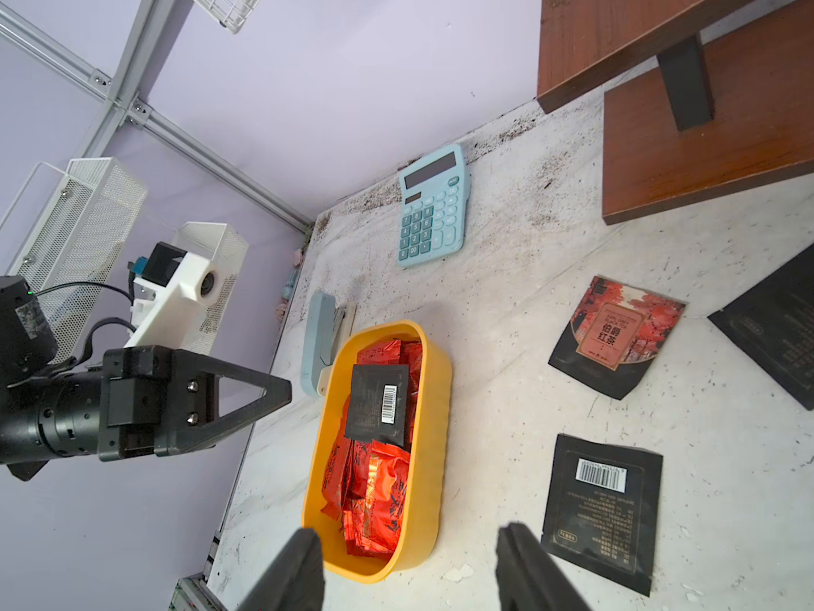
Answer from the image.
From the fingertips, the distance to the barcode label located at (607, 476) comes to 26.1cm.
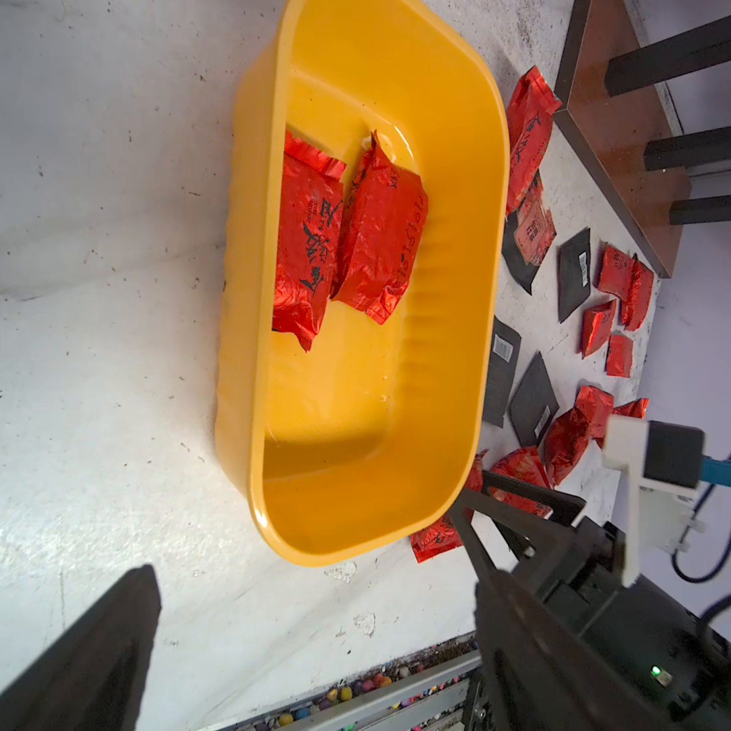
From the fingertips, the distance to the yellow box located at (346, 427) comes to 18.2cm.
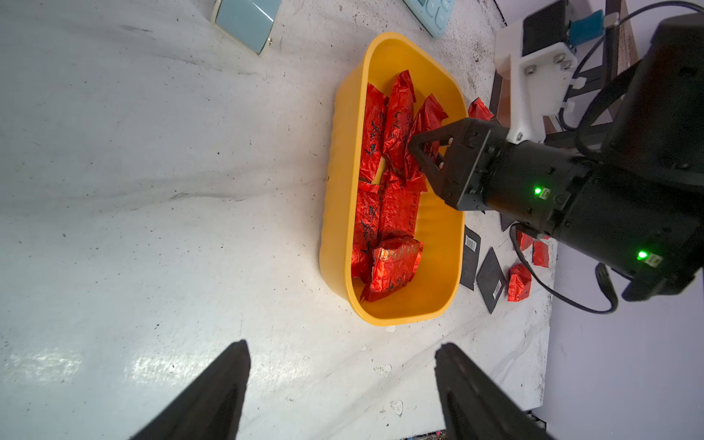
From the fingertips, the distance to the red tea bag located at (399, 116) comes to 23.1cm.
